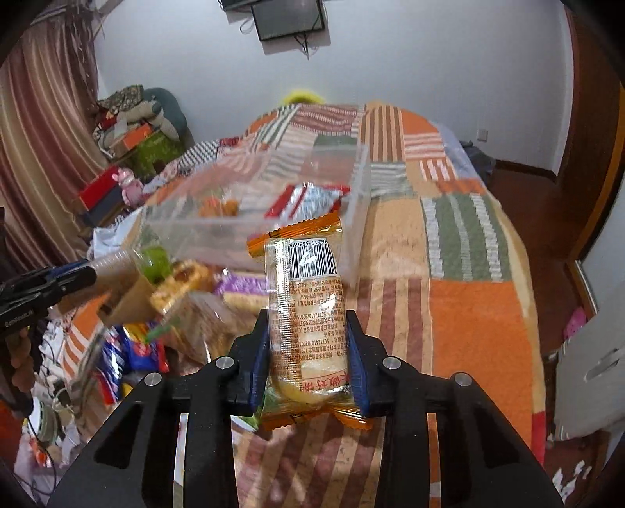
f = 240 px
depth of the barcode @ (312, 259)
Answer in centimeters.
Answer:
10.7
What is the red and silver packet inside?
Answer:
A clear plastic bin
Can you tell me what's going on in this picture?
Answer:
A black gripper holds up a wrapped snack in a bedroom, with a clear plastic bin and more packaged snacks on a bed with a patchwork cover behind it.
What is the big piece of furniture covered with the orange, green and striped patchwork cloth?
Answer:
A bed
